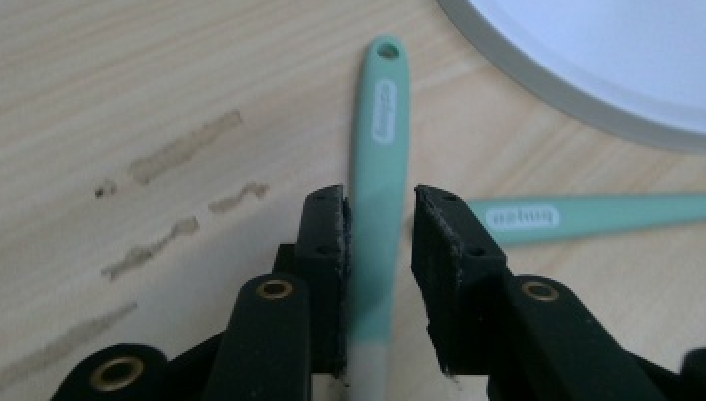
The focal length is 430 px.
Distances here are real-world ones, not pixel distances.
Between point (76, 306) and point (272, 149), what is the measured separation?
7.1 cm

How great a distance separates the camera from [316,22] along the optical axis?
0.525 ft

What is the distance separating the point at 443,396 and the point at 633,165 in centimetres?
10.7

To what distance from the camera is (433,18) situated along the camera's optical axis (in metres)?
0.168

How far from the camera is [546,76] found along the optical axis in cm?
15.3

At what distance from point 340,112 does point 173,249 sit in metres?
0.069

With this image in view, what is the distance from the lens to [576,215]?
136mm

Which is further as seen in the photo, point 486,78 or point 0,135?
point 486,78

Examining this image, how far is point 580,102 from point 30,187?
0.597ft

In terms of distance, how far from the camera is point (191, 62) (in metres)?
0.147

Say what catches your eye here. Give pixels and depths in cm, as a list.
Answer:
- mint-green spatula (377,169): 12.1 cm

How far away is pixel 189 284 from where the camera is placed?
0.393ft

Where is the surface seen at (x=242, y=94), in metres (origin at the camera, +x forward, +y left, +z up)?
(0.145, 0.037, 0.036)

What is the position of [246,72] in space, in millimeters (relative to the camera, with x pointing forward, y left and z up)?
(148, 37, 45)

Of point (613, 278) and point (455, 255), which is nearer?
point (455, 255)

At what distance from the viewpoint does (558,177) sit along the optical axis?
0.149 m

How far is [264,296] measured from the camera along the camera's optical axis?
6.8 centimetres

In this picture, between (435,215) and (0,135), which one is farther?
(0,135)
